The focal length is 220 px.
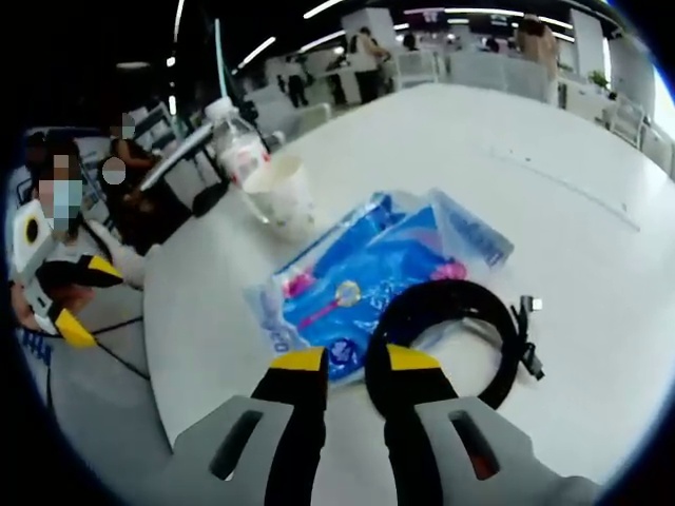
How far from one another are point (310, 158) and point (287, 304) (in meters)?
0.340

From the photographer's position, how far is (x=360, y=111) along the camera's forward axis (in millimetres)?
568

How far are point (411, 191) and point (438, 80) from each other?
272.6 cm

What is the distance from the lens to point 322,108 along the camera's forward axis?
1481 millimetres

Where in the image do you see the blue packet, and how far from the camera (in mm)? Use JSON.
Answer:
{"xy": [359, 269], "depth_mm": 155}

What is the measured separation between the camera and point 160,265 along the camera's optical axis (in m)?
0.332

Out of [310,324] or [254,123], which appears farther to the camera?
[254,123]

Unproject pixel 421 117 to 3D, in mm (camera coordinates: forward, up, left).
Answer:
(424, 296, -168)

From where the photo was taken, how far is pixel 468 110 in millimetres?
416

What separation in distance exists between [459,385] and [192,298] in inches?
12.05

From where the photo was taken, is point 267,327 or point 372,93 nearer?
point 267,327

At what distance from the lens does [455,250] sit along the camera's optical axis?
0.501 ft

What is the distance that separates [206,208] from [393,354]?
0.450m

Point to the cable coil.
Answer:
(454,316)

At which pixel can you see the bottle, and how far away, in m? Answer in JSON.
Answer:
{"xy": [238, 148], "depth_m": 0.212}

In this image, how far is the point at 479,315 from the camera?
0.405 ft

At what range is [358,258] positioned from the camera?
156mm

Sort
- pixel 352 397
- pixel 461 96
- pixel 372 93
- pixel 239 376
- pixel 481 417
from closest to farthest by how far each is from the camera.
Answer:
pixel 481 417, pixel 352 397, pixel 239 376, pixel 461 96, pixel 372 93

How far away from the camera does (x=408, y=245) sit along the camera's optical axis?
0.519 ft

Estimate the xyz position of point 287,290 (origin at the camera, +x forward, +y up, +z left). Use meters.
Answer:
(0.175, -0.034, 0.048)
